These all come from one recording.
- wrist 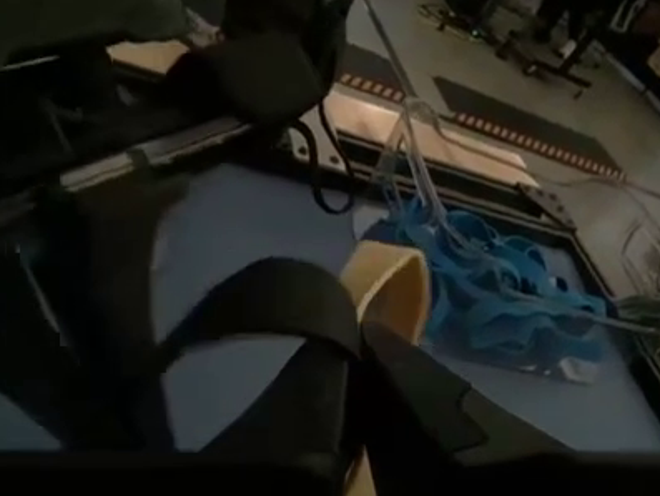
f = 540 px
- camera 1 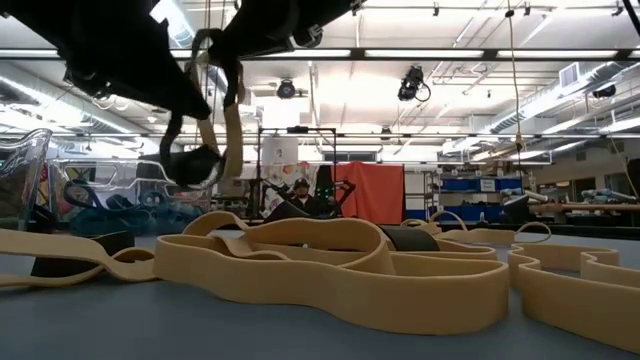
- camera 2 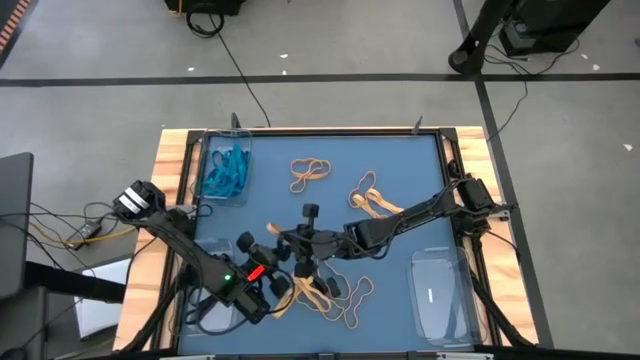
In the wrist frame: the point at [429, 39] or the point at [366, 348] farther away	point at [429, 39]
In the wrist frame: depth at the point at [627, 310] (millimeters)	513
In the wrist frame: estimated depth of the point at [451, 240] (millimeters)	426
